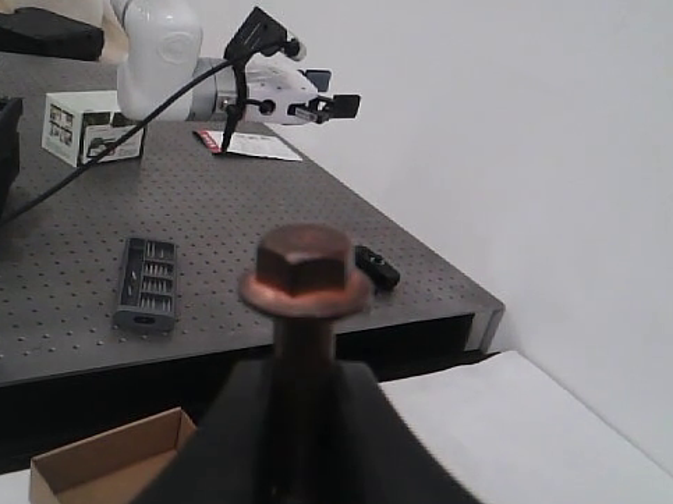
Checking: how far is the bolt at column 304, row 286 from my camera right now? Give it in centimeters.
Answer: Looks like 9.6 cm.
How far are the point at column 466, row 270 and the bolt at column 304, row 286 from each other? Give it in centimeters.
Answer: Around 106.1 cm, point to point.
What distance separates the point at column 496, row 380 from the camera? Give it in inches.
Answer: Roughly 38.2 in from the viewpoint.
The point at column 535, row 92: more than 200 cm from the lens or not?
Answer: No.
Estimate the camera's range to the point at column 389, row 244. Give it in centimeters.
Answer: Approximately 116.9 cm.
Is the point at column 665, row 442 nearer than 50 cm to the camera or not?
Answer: No.
